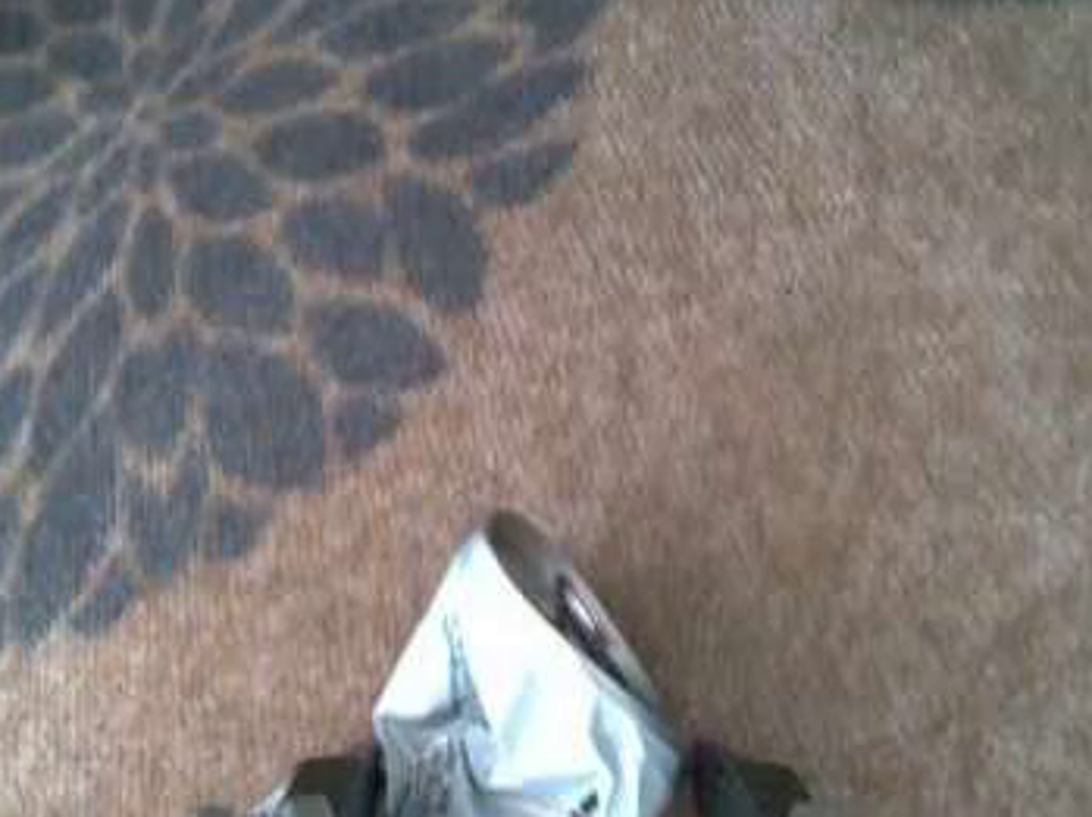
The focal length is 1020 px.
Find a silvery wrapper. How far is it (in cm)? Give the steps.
Pixel: (530, 749)
Edge pixels: (373, 720), (653, 688)
Apparent size = sqrt((653 - 373)^2 + (720 - 688)^2) = 282 px
Actual size ≈ 5.7 cm
Depth = focal length * actual size / apparent size = 1020 * 5.7 / 282 = 20.6 cm
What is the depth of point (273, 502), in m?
0.28
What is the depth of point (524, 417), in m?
0.27
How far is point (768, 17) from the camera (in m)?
0.32
